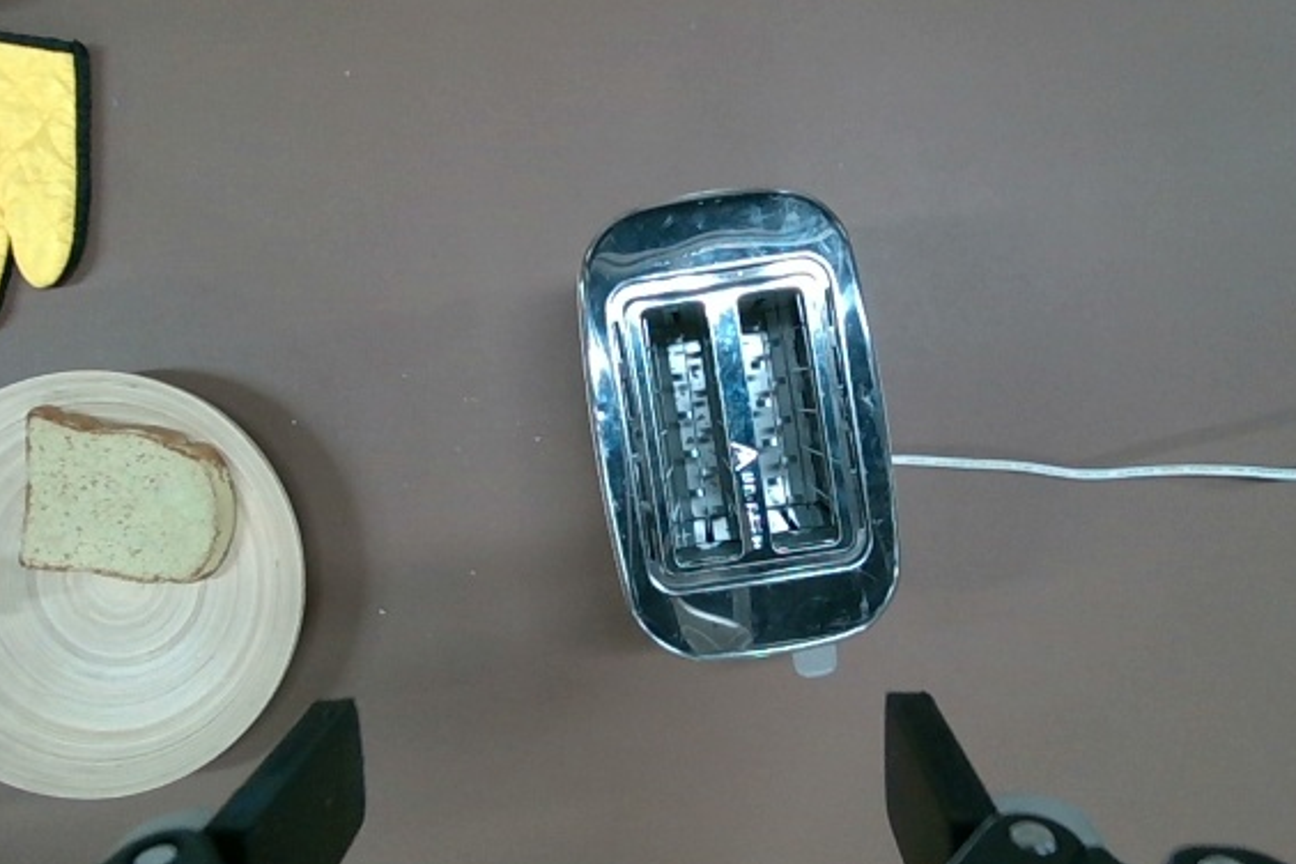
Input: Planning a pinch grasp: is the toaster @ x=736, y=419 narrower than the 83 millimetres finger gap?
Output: No
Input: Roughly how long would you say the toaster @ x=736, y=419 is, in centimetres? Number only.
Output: 24.7
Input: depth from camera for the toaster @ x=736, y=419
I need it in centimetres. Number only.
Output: 47.8
